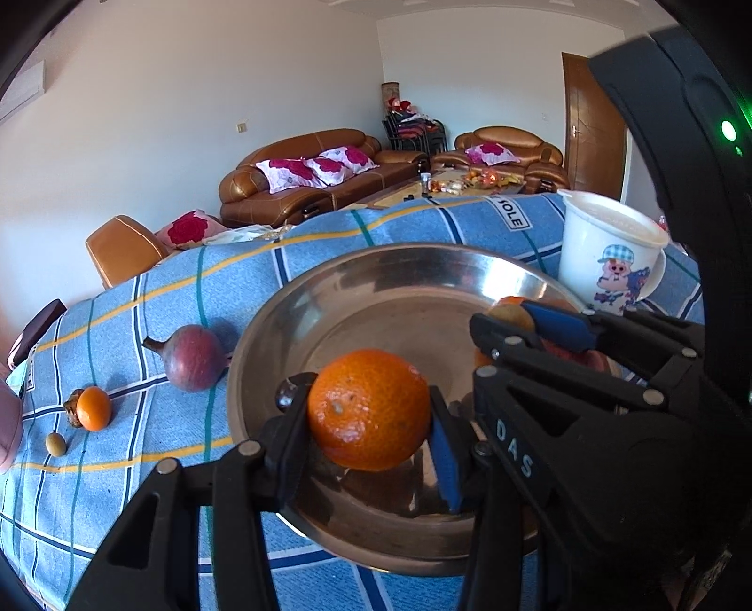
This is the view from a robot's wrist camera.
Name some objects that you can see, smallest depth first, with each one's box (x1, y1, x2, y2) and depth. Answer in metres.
1. red fruit: [142, 325, 227, 392]; 0.168 m
2. round metal tray: [227, 243, 583, 576]; 0.228 m
3. pink floral pillow: [156, 210, 227, 250]; 1.495 m
4. pink floral pillow: [256, 159, 326, 194]; 1.976 m
5. brown leather sofa: [219, 129, 428, 227]; 2.020 m
6. pink floral pillow: [305, 157, 354, 186]; 2.199 m
7. brown leather sofa: [431, 126, 570, 193]; 2.308 m
8. pink floral pillow: [320, 146, 378, 175]; 2.499 m
9. pink floral pillow: [465, 142, 520, 166]; 2.538 m

